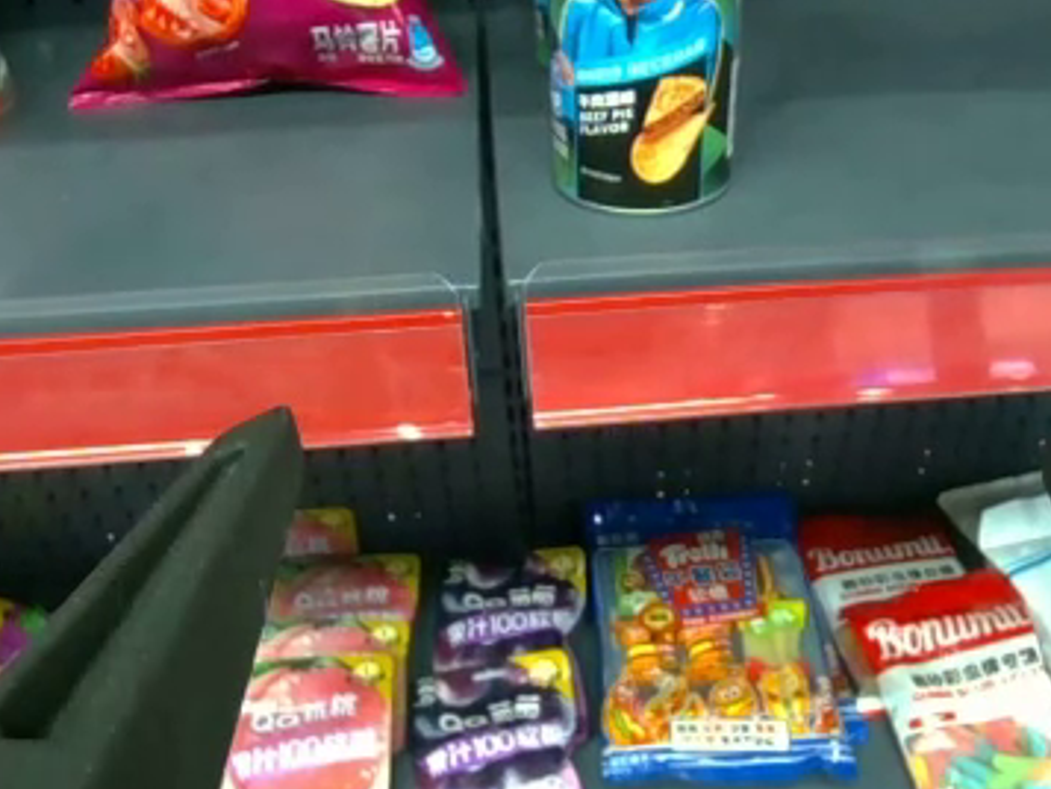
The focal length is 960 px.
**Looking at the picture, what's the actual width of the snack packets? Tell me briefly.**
151 mm

